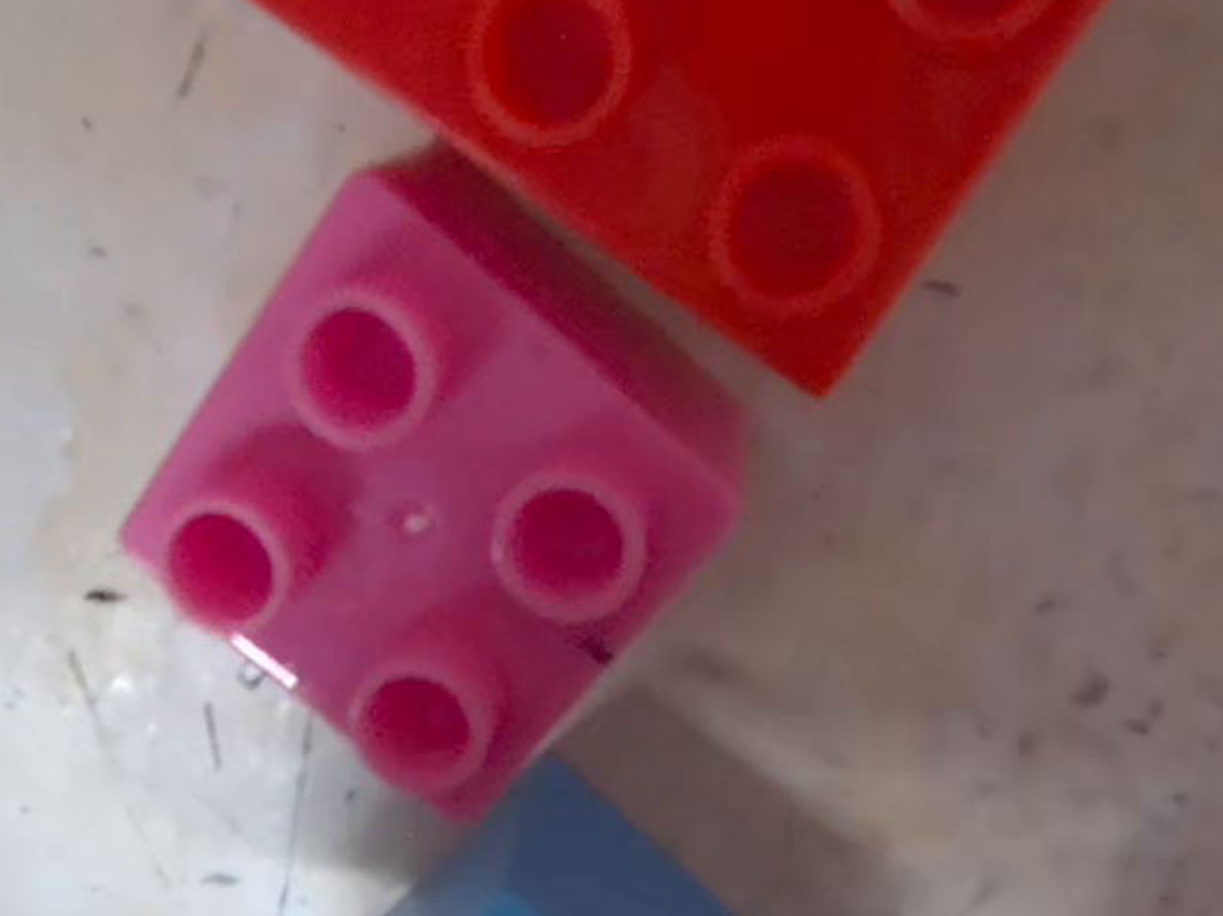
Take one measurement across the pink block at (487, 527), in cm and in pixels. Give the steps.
True size ≈ 3.2 cm
Opposite edges: (252, 324), (625, 647)
Size in the image = sqrt((625 - 252)^2 + (647 - 324)^2) = 493 px
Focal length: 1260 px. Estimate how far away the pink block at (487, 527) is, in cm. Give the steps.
Depth = focal length * true size / size in the image = 1260 * 3.2 / 493 = 8.2 cm
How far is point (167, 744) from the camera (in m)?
0.117
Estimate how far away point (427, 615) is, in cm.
8.5
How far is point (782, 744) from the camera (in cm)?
10.7
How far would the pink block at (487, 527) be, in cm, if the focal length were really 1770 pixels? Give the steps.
Depth = focal length * true size / size in the image = 1770 * 3.2 / 493 = 11.5 cm
